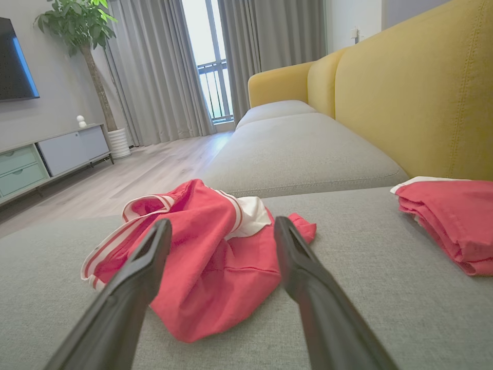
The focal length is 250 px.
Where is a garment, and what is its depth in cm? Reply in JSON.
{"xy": [208, 247], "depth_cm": 23.6}
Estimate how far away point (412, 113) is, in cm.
59.2
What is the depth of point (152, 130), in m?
4.010
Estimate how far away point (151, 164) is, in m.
2.699
